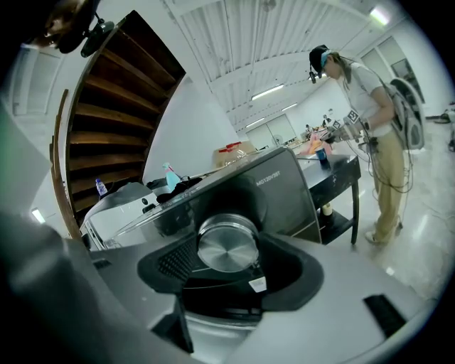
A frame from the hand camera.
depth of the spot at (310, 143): 8 ft.
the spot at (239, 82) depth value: 7 ft.
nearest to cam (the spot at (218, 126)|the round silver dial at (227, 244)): The round silver dial at (227, 244).
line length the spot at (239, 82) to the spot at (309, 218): 11 ft.
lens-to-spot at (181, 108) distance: 5 ft.
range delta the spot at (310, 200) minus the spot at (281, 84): -8 ft.
